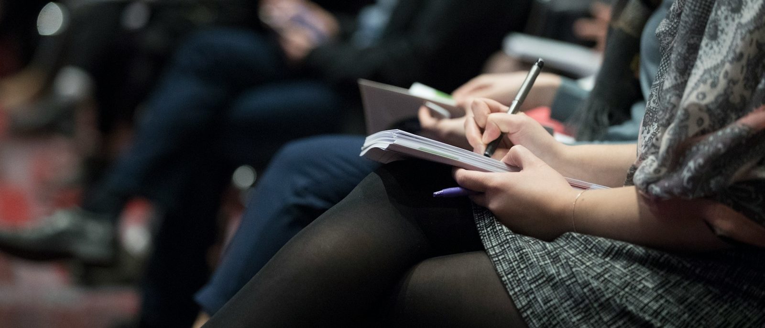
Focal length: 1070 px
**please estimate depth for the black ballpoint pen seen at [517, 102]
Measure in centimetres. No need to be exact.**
121

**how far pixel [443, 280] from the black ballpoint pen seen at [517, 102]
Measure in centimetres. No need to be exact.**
26

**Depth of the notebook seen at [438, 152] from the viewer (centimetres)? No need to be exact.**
108

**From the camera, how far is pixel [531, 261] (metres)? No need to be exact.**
1.04

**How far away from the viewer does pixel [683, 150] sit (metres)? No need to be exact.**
1.00

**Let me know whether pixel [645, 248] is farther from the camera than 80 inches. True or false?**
false

